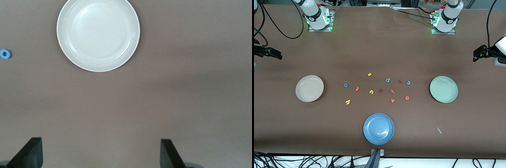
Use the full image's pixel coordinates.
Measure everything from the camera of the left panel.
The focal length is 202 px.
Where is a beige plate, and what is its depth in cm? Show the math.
Position in the image: (99, 30)
Opposite edges: (61, 48), (135, 11)
Span in pixels = √((135 - 61)² + (48 - 11)²) = 83 px
Real span ≈ 20.0 cm
Depth = focal length · real span / span in pixels = 202 · 20.0 / 83 = 48.7 cm
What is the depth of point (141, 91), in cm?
55.1
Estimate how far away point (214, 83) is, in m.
0.545
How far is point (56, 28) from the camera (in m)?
0.501
